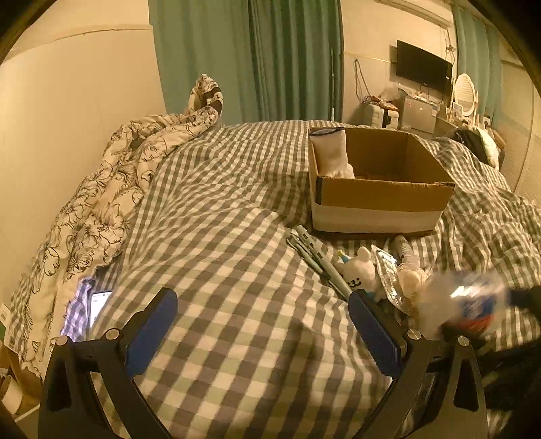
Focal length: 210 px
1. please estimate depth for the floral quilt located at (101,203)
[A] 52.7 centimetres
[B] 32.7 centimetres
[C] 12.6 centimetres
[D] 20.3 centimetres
B
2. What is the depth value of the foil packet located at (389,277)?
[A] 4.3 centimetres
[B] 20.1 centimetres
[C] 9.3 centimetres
B
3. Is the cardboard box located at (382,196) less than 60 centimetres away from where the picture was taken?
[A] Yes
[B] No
A
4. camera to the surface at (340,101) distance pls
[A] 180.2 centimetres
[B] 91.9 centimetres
A
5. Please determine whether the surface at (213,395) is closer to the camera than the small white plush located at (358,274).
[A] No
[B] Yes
B
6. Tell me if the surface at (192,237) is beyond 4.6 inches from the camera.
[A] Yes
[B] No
A
